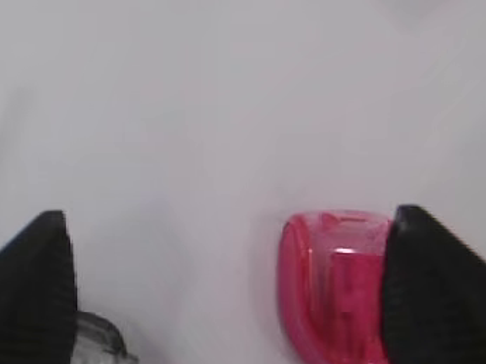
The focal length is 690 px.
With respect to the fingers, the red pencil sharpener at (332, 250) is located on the right.
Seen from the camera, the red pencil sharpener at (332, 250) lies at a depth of 0.172 m.
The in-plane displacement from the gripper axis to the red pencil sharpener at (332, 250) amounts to 0.027 m to the right and 0.036 m down.
